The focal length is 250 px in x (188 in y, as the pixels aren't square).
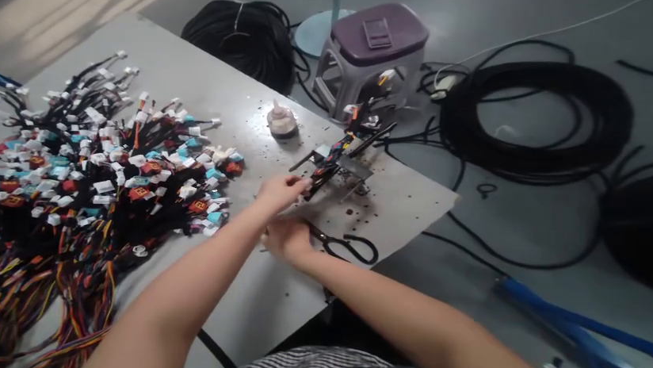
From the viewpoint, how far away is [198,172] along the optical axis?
1.648 ft

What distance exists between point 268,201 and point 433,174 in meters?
1.135

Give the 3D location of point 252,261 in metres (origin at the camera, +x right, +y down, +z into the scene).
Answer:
(-0.154, 0.214, 0.510)

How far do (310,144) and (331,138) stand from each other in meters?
0.053

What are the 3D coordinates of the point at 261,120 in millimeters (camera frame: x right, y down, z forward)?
(-159, -209, 591)

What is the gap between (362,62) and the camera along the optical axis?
100.4 centimetres

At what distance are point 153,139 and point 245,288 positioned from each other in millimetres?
472

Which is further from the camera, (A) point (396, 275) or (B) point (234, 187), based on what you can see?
(A) point (396, 275)

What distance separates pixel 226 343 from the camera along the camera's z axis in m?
0.478

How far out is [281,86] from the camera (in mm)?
1330

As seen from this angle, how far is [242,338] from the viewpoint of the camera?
1.579 feet

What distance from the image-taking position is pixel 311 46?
4.912ft

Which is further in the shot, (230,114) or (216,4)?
(216,4)

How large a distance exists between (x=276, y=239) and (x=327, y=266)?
10.3cm

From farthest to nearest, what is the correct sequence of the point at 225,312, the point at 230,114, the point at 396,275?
the point at 396,275
the point at 230,114
the point at 225,312

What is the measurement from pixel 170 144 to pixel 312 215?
403mm

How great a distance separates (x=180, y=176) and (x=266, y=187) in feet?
0.738

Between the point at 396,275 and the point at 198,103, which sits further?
the point at 396,275

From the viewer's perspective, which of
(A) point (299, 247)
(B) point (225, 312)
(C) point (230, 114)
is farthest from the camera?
(C) point (230, 114)

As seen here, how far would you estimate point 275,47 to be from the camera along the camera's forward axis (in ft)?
4.017

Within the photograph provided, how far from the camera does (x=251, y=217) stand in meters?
0.342

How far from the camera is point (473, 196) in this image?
1.372m

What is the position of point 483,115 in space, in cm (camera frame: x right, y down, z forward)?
(71.4, -43.1, 141.3)
